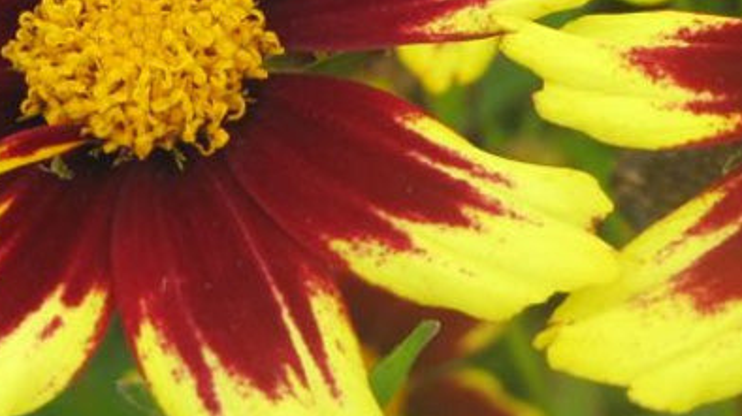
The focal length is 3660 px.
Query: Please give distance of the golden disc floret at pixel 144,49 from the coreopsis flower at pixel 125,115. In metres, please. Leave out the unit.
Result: 0.003
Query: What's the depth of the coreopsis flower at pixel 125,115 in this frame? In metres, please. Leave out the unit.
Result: 0.171
